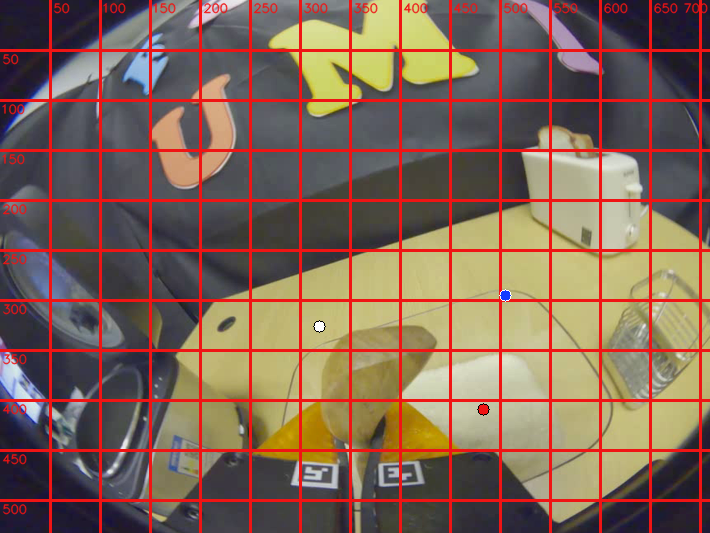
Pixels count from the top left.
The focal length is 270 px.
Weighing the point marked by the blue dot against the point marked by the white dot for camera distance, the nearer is the point marked by the blue dot.
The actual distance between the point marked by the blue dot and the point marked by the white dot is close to 28.3 centimeters.
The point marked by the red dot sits 19.3 centimeters from the camera.
